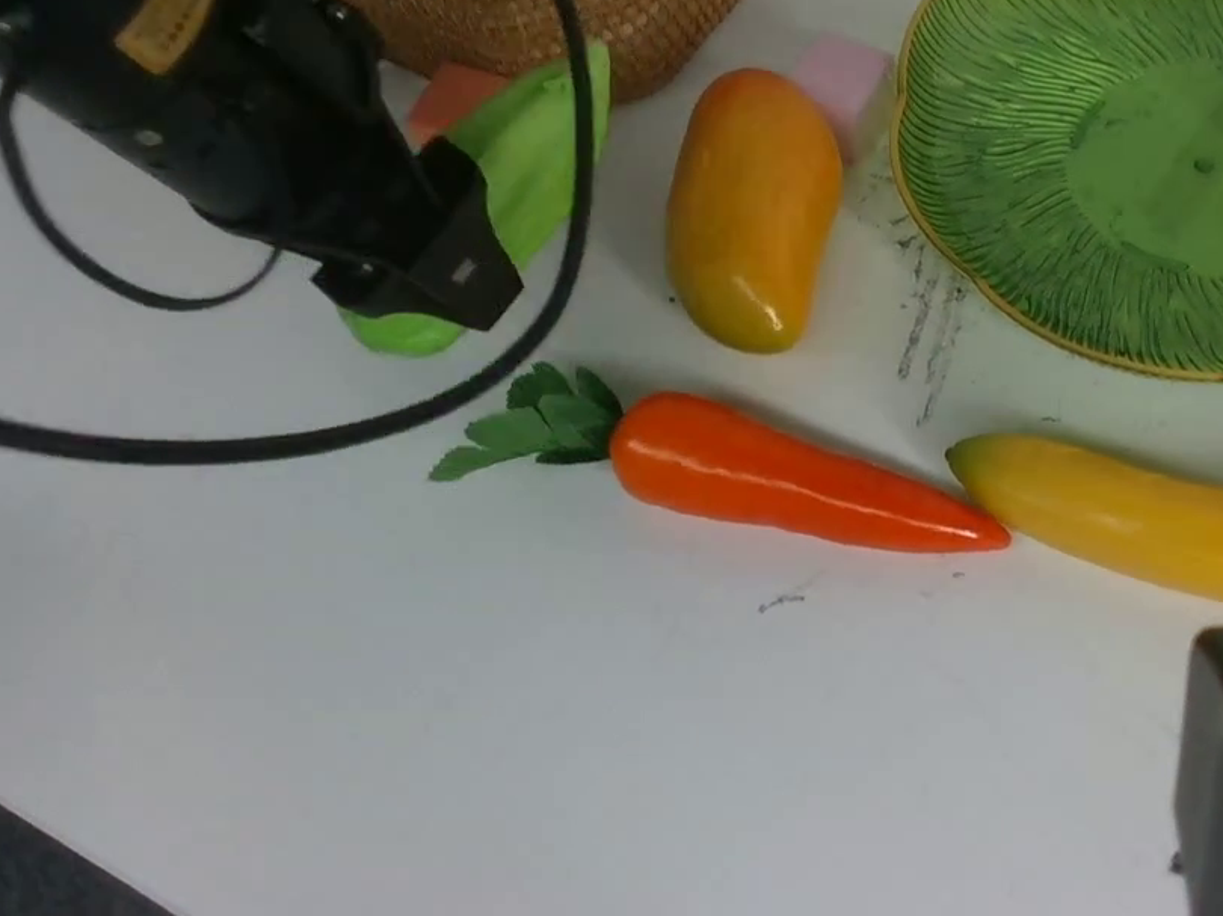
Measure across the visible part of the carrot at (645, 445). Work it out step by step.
Physical size: about 16.8 cm
Edge pixels: (481, 420), (947, 493)
Size in the image = sqrt((947 - 481)^2 + (493 - 420)^2) = 472 px
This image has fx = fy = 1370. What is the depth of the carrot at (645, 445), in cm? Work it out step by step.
Distance = focal length * physical size / size in the image = 1370 * 16.8 / 472 = 48.8 cm
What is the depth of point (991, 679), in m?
0.464
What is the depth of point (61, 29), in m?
0.316
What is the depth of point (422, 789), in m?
0.473
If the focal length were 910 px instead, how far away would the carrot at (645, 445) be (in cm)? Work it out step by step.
Distance = focal length * physical size / size in the image = 910 * 16.8 / 472 = 32.4 cm
